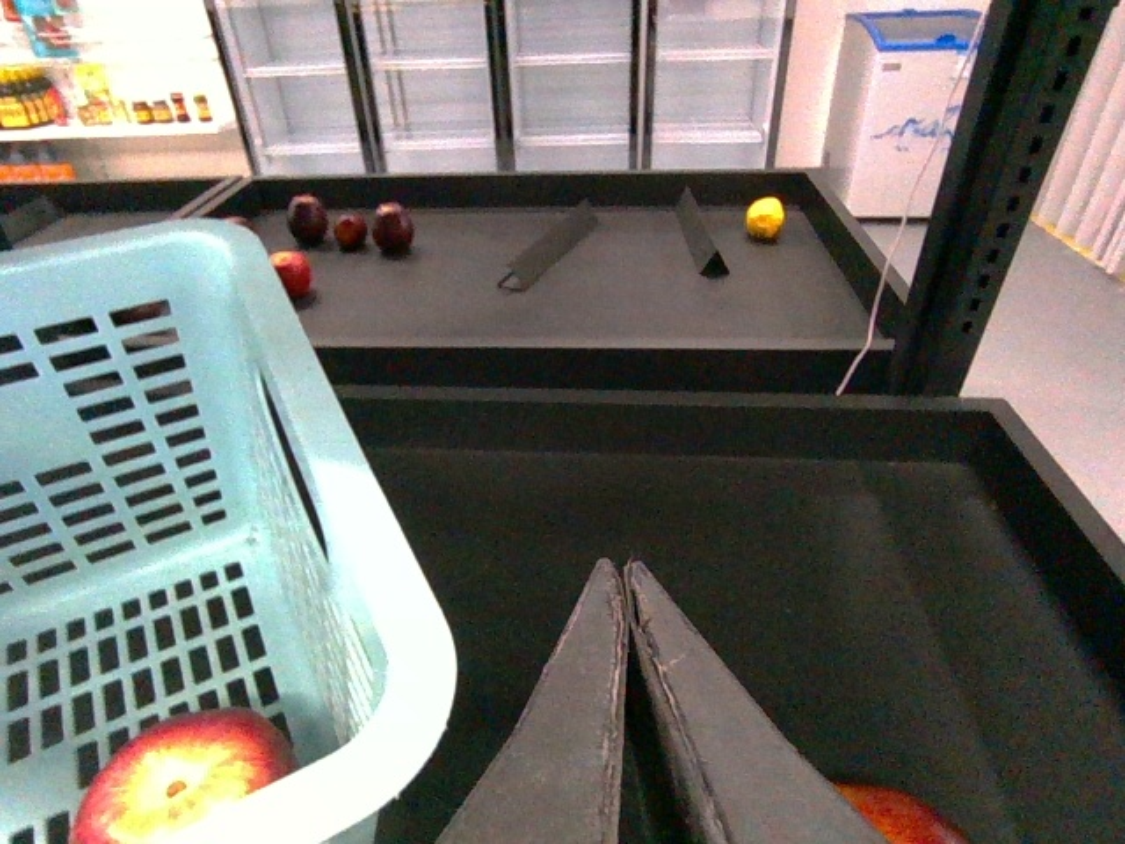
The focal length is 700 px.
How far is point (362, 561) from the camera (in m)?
0.190
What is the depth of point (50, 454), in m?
0.329
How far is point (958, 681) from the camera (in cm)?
54.3
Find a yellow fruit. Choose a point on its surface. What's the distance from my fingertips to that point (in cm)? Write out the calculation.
Where the fingertips would meet: pixel (617, 587), depth ≈ 10.0 cm
Yellow fruit: pixel (767, 217), depth ≈ 124.0 cm
Forward = object depth − fingertip depth = 124.0 − 10.0 = 114.0 cm
Right of the fingertips ≈ 35.5 cm
Down from the fingertips ≈ -40.2 cm
Straight-line distance = √(forward² + right² + down²) = √(114.0² + 35.5² + (-40.2)²) = 126.0 cm
